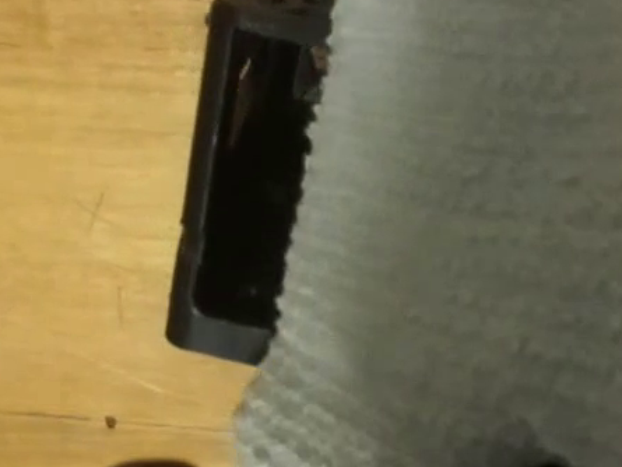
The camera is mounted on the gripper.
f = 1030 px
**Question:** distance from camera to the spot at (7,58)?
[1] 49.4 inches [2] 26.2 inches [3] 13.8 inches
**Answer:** [3]

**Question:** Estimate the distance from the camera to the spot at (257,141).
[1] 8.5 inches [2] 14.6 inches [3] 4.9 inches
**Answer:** [1]

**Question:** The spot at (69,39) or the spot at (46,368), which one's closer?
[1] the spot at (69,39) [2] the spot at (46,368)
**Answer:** [1]

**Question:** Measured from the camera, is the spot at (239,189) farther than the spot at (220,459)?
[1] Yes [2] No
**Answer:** [2]

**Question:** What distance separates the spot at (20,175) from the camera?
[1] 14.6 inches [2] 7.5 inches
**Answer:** [1]

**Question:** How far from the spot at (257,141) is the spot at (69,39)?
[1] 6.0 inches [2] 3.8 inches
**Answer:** [1]

